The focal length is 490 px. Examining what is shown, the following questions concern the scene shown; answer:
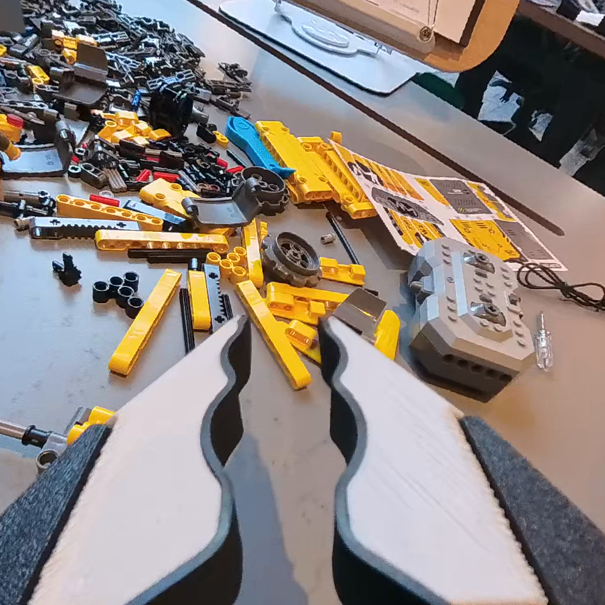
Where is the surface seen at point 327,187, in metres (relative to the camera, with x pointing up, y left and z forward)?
(0.076, -0.017, 0.357)

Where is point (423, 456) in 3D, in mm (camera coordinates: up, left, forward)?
(-28, -22, 85)

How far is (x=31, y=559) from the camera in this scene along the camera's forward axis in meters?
0.063

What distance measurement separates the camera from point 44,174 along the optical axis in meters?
0.289

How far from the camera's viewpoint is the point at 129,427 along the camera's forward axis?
9.0cm

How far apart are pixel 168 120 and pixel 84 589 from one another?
34.3cm

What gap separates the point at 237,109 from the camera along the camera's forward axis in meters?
0.434

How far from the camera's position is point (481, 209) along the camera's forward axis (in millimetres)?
454

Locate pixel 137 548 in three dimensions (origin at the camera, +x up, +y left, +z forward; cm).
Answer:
(-3.6, 2.4, 6.5)

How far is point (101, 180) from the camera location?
0.296 meters

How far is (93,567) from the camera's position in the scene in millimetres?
62

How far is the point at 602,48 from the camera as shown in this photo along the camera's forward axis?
56.37 inches

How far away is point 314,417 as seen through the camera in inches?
8.78
